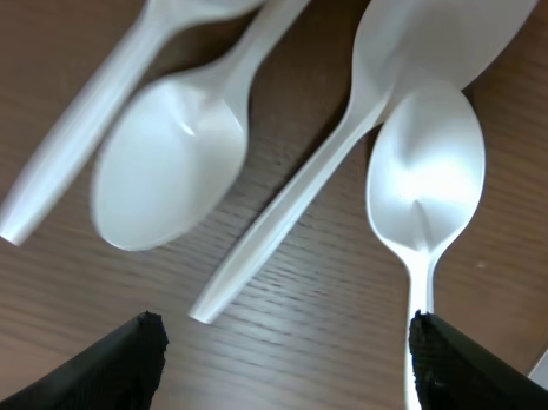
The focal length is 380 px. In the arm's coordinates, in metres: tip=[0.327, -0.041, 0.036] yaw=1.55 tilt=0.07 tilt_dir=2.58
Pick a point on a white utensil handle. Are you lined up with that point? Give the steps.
White utensil handle: pixel (261, 240)
Where the gripper would land: (276, 240)
Offset right in the picture ≈ -0.006 m
Offset up in the picture ≈ -0.001 m
Picture right, in the arm's axes = (cos(yaw), sin(yaw)) = (cos(1.55), sin(1.55)) = (0.021, 1.000)
Picture up, in the arm's axes = (-sin(yaw), cos(yaw)) = (-1.000, 0.021)
Move = offset right × picture right + offset up × picture up = -0.006 × (0.021, 1.000) + (-0.001) × (-1.000, 0.021) = (0.001, -0.006) m
Goal = tip + move = (0.327, -0.041) + (0.001, -0.006) = (0.328, -0.047) m
Length of the move = √(0.001² + (-0.006)²) = 0.006 m
Lined up (within 0.02 m)? 0.006 < 0.02, so yes
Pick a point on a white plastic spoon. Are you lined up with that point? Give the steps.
White plastic spoon: pixel (175, 149)
Where the gripper would land: (276, 240)
Offset right in the picture ≈ -0.032 m
Offset up in the picture ≈ 0.035 m
Picture right, in the arm's axes = (cos(yaw), sin(yaw)) = (cos(1.55), sin(1.55)) = (0.021, 1.000)
Picture up, in the arm's axes = (-sin(yaw), cos(yaw)) = (-1.000, 0.021)
Move = offset right × picture right + offset up × picture up = -0.032 × (0.021, 1.000) + 0.035 × (-1.000, 0.021) = (-0.036, -0.031) m
Goal = tip + move = (0.327, -0.041) + (-0.036, -0.031) = (0.291, -0.072) m
Length of the move = √((-0.036)² + (-0.031)²) = 0.048 m
Lined up (within 0.02 m)? 0.048 ≥ 0.02, so no
